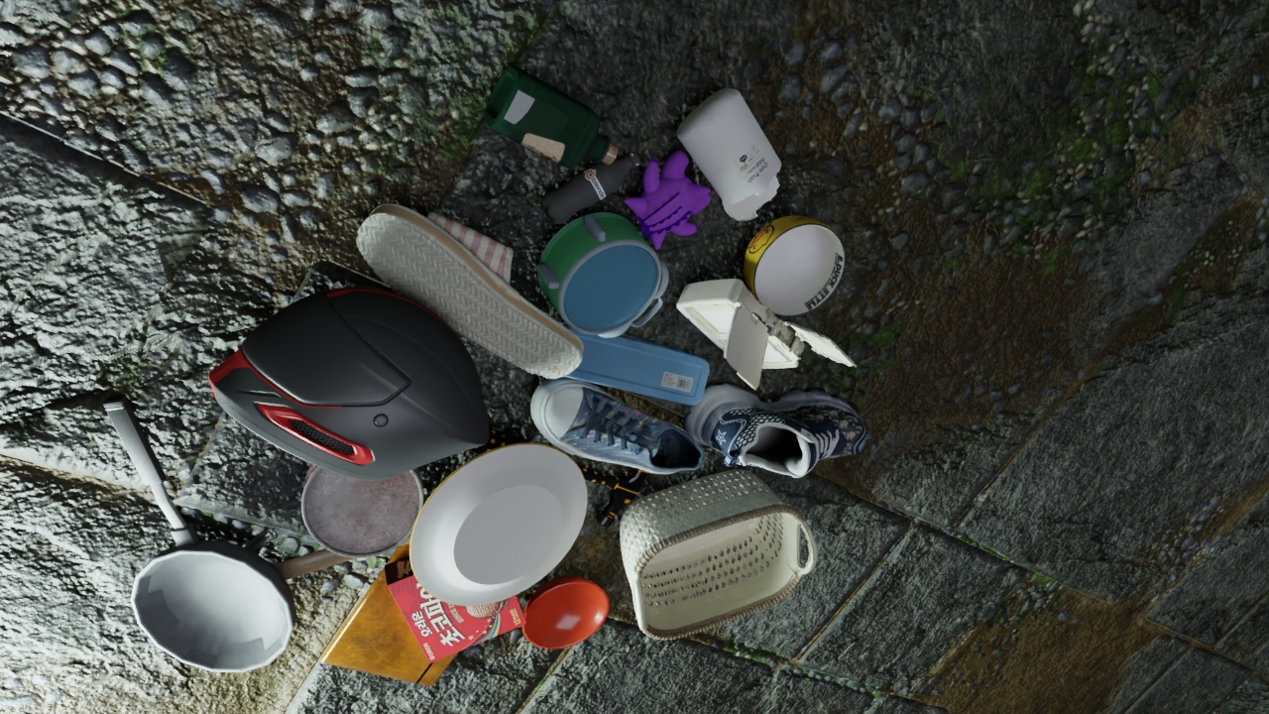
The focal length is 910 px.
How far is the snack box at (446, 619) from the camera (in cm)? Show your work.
Edges: (416, 641), (518, 599)
Physical size ≈ 13.9 cm
Apparent size = √((518 − 416)² + (641 − 599)²) = 110 px
Depth = focal length × physical size / apparent size = 910 × 13.9 / 110 = 115.0 cm
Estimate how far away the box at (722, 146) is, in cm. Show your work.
Edges: (702, 102), (767, 202)
Physical size ≈ 12.8 cm
Apparent size = √((767 − 702)² + (202 − 102)²) = 119 px
Depth = focal length × physical size / apparent size = 910 × 12.8 / 119 = 97.9 cm
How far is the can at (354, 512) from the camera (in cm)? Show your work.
Edges: (300, 504), (422, 504)
Physical size ≈ 13.6 cm
Apparent size = 422 − 300 = 122 px
Depth = focal length × physical size / apparent size = 910 × 13.6 / 122 = 101.4 cm
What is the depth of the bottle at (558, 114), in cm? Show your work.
Edges: (491, 91), (615, 158)
Physical size ≈ 13.7 cm
Apparent size = √((615 − 491)² + (158 − 91)²) = 141 px
Depth = focal length × physical size / apparent size = 910 × 13.7 / 141 = 88.4 cm
